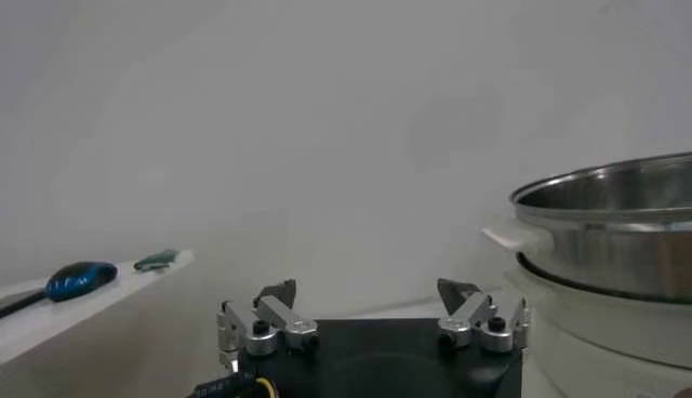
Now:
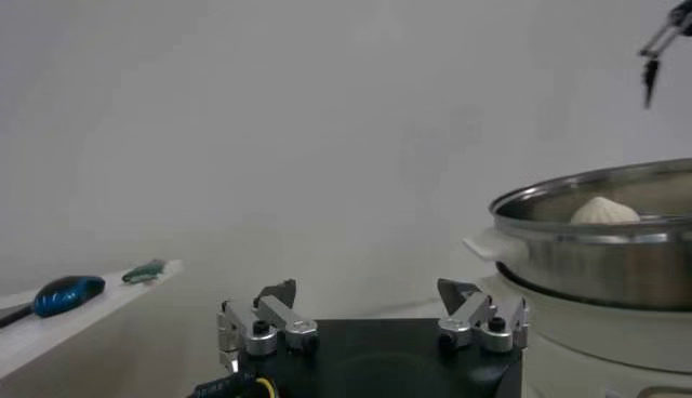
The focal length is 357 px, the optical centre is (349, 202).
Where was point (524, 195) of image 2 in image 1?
[548, 185]
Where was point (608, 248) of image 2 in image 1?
[640, 236]
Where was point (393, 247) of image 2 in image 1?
[407, 240]
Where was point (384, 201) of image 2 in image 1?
[398, 193]
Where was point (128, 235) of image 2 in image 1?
[141, 224]
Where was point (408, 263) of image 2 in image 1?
[422, 257]
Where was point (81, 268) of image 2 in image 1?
[91, 256]
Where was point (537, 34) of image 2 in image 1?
[562, 19]
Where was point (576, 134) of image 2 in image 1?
[602, 125]
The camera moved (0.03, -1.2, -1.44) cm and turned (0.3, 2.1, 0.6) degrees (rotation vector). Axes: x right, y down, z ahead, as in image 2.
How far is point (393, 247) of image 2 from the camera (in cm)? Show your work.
Same point in image 1: (407, 240)
Lens distortion: small
With the camera's turn undone = (407, 240) rotated by (-0.3, -2.1, -0.6) degrees = (394, 241)
Disparity in y = 241 - 247 = -6 px, too small to triangulate
Depth by eye ≈ 70.0 cm
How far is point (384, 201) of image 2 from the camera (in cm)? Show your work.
Same point in image 1: (398, 193)
Lens distortion: small
With the camera's turn undone = (398, 193) rotated by (-0.3, -2.1, -0.6) degrees = (385, 194)
Disparity in y = 194 - 201 = -7 px, too small to triangulate
Depth by eye ≈ 68.4 cm
